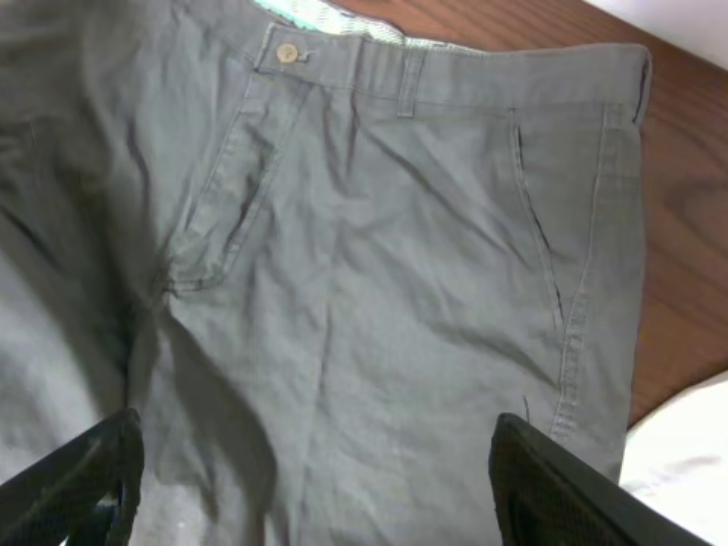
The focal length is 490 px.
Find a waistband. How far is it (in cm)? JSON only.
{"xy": [440, 75], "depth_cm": 34.4}
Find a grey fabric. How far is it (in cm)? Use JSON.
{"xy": [302, 255], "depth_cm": 33.6}
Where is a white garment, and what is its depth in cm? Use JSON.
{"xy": [713, 469], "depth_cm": 29.4}
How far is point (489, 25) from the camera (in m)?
0.346
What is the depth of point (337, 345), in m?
0.330
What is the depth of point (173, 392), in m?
0.323
